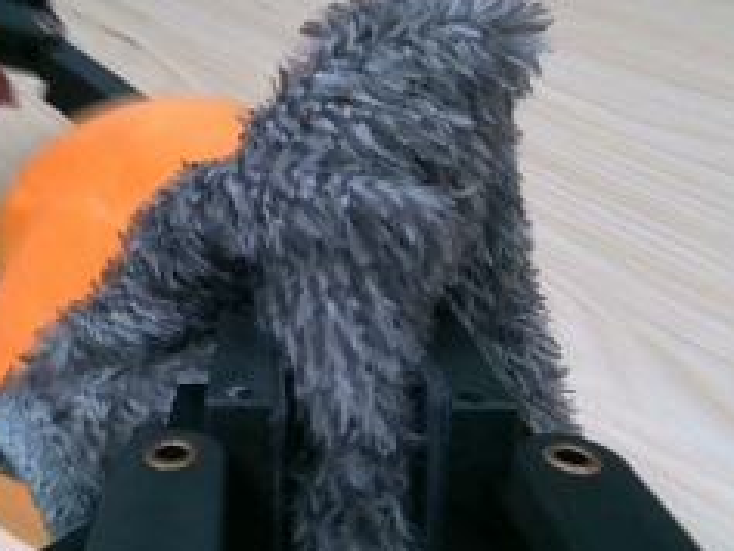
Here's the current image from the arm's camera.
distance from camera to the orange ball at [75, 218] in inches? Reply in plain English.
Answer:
The distance from the camera to the orange ball at [75, 218] is 4.9 inches.
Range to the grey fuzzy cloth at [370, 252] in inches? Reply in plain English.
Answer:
The distance between the lens and the grey fuzzy cloth at [370, 252] is 3.1 inches.
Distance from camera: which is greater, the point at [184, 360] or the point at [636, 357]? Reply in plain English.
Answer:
Between the point at [184, 360] and the point at [636, 357], the more distant from the lens is the point at [636, 357].
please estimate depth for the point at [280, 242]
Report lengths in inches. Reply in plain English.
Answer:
The point at [280, 242] sits 3.2 inches from the camera.
